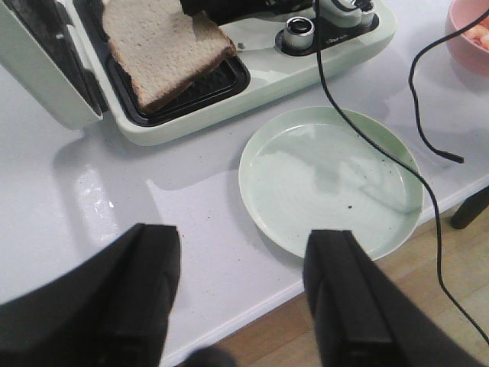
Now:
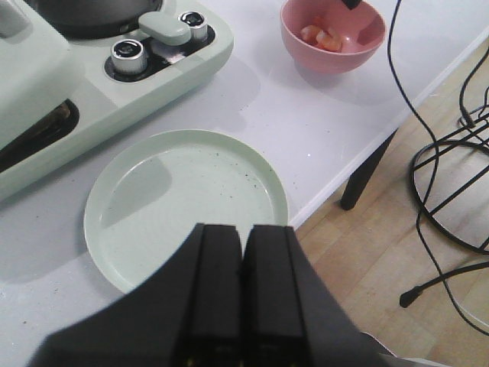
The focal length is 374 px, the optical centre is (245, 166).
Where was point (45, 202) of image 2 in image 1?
[207, 146]
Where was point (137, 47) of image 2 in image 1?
[308, 24]
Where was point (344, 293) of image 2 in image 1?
[434, 312]
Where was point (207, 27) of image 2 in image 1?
[373, 14]
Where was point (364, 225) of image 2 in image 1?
[473, 249]
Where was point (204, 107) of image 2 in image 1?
[351, 90]
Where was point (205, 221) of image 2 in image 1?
[337, 193]
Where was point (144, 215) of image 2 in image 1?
[285, 174]
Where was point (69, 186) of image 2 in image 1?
[227, 137]
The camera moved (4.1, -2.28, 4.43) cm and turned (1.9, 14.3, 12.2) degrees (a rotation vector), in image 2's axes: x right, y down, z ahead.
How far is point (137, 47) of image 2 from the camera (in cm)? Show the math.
In image 1: (308, 24)
Lens distortion: small
With the camera's turn undone = (308, 24) rotated by (-1.9, -14.3, -12.2) degrees = (185, 38)
Parallax in x = 185 - 137 = 48 px
Pixels from centre = 185 - 245 = -60 px
Depth = (focal length * move right - pixels from centre * move ahead) / parallax = (374 * 4.1 - (-60) * 4.43) / 48 = (1533.4 - (-265.8)) / 48 = 1799.2 / 48 = 37.5 cm
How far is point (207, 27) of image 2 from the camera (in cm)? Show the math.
In image 1: (373, 14)
Lens distortion: small
With the camera's turn undone = (373, 14) rotated by (-1.9, -14.3, -12.2) degrees = (243, 21)
Parallax in x = 243 - 207 = 36 px
Pixels from centre = 243 - 245 = -2 px
Depth = (focal length * move right - pixels from centre * move ahead) / parallax = (374 * 4.1 - (-2) * 4.43) / 36 = (1533.4 - (-8.86)) / 36 = 1542.26 / 36 = 42.8 cm
